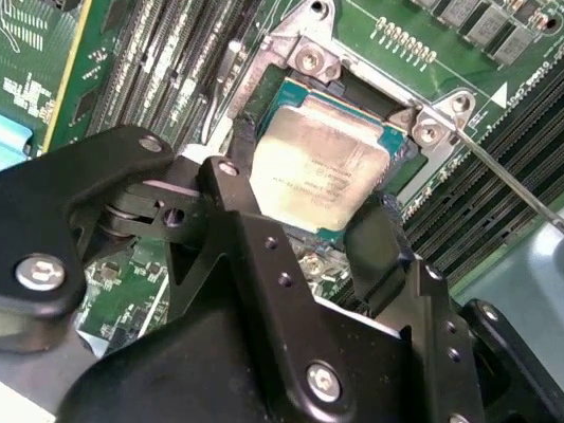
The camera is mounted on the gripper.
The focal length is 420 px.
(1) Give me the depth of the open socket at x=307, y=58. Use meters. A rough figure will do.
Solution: 0.13 meters.
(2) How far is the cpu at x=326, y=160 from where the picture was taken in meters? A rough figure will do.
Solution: 0.14 meters.
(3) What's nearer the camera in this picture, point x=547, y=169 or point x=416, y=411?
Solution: Point x=416, y=411.
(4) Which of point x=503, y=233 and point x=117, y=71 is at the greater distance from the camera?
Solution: Point x=503, y=233.
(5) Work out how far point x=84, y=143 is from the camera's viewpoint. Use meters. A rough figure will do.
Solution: 0.09 meters.
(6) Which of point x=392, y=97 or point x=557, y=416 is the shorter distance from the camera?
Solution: Point x=557, y=416.
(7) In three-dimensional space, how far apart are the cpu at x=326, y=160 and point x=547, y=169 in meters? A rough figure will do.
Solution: 0.08 meters.
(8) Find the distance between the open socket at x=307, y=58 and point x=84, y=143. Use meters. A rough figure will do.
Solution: 0.07 meters.
